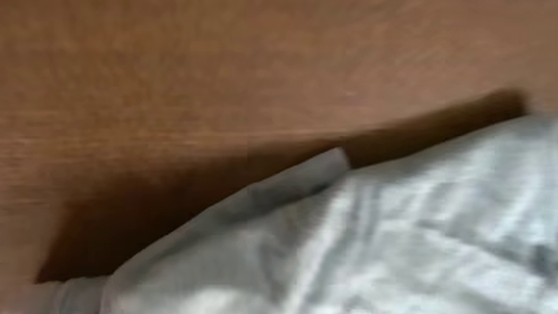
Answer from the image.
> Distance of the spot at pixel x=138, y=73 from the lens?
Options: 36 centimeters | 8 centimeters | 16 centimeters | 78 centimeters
16 centimeters
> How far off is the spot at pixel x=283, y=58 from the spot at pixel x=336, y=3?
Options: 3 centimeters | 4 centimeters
3 centimeters
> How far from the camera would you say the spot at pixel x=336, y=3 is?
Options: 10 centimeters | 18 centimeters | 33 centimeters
18 centimeters
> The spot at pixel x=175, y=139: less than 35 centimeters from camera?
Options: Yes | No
Yes
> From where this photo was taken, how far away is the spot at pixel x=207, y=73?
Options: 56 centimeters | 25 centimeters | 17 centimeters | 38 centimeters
17 centimeters
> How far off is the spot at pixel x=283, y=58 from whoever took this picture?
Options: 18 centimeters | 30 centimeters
18 centimeters
